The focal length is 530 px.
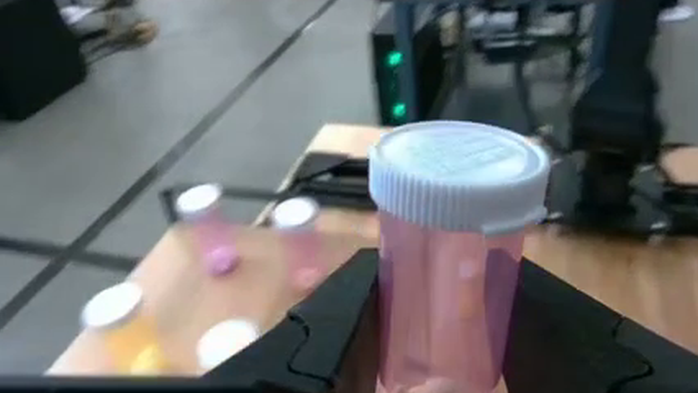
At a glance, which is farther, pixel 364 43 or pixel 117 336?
pixel 364 43

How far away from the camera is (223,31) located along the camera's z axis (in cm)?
357.0

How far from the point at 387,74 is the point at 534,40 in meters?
0.76

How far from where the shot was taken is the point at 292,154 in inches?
90.68

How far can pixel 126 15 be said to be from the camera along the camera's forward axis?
12.128 ft

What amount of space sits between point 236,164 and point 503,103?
117.4cm

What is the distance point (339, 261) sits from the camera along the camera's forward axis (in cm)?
36.8

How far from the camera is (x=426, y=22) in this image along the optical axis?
1.81m

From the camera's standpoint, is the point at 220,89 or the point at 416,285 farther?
the point at 220,89

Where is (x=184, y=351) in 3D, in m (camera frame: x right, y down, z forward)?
(-0.098, 0.092, 0.329)

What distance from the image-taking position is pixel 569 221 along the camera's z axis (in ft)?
1.81

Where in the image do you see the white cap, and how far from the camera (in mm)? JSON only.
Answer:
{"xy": [459, 179], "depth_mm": 76}

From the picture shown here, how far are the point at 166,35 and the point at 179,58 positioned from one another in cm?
44.7

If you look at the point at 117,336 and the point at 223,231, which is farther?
the point at 223,231

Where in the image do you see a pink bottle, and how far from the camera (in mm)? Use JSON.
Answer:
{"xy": [446, 295], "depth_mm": 83}

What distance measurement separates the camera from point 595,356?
6.3 cm

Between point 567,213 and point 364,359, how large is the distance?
1.748 ft

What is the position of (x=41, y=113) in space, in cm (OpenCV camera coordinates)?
(-160.1, -43.7, 290.3)

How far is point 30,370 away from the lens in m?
1.57
